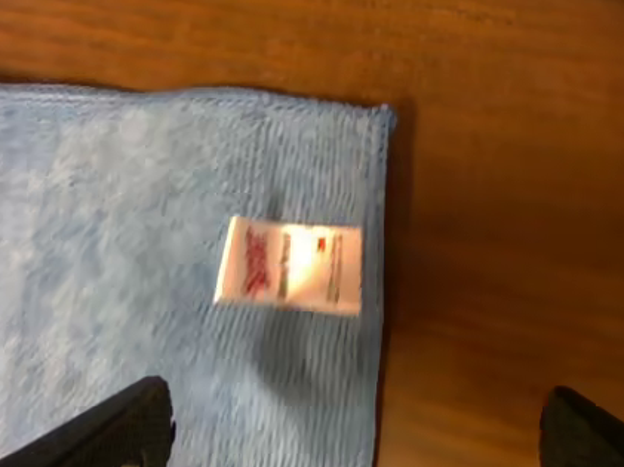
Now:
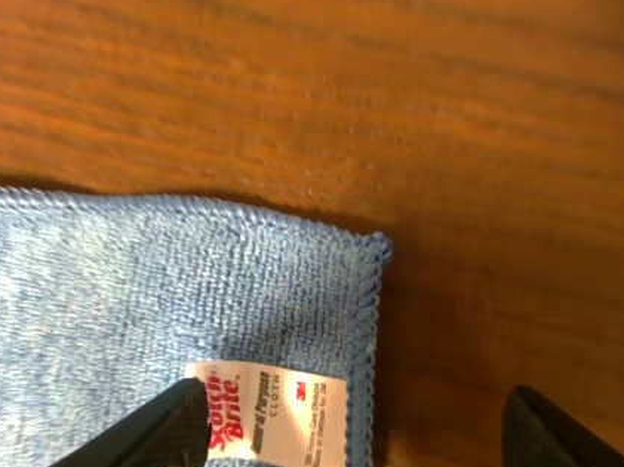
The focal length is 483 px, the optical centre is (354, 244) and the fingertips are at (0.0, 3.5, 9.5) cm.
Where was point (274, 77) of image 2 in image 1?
out of view
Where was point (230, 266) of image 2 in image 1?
[257, 143]
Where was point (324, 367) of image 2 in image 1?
[341, 219]
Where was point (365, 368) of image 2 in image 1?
[375, 215]
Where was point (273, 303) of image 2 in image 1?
[295, 171]
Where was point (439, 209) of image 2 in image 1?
[434, 88]
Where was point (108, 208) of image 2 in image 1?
[148, 101]
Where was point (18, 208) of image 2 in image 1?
[68, 104]
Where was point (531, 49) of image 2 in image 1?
out of view
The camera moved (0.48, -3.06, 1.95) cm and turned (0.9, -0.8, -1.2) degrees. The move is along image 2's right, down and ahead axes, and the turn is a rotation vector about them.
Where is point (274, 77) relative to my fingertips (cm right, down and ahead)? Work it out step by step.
In image 1: out of view, so can't triangulate
Depth ≈ 11.7 cm
Right of the camera = (x - centre x) · depth / focal length = (274 - 354) · 11.7 / 483 = -1.9 cm
Down from the camera = (y - centre y) · depth / focal length = (77 - 244) · 11.7 / 483 = -4.0 cm
Offset = (right, down, depth) - fingertips = (-1.9, -4.0, 11.7) - (0.0, 3.5, 9.5) = (-1.9, -7.5, 2.2) cm
Between the fingers? no
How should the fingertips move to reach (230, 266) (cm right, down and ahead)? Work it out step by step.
In image 1: (257, 143)
Lens distortion: small
Corrected for the turn = (257, 143) rotated by (-0.9, 0.8, 1.2) degrees = (266, 149)
Parallax in y = 149 - 266 = -117 px
Pixels from centre = 149 - 244 = -95 px
Depth = (focal length · move down - pixels from centre · move ahead) / parallax = (483 · (-3.06) - (-95) · 1.95) / (-117) = (-1477.98 - (-185.25)) / (-117) = -1292.73 / (-117) = 11.0 cm
Right of the camera = (x - centre x) · depth / focal length = (230 - 354) · 11.0 / 483 = -2.8 cm
Down from the camera = (y - centre y) · depth / focal length = (266 - 244) · 11.0 / 483 = 0.5 cm
Offset = (right, down, depth) - fingertips = (-2.8, 0.5, 11.0) - (0.0, 3.5, 9.5) = (-2.8, -3.0, 1.5) cm
Between the fingers? no
